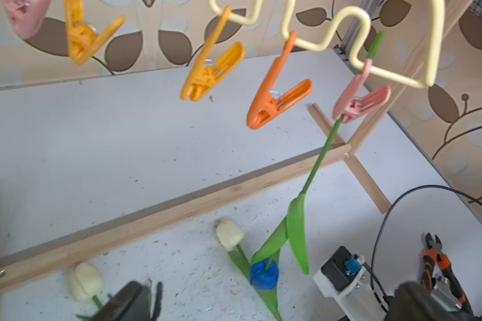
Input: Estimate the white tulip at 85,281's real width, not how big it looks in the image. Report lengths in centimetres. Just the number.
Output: 4.6
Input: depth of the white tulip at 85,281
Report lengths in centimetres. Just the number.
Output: 37.7
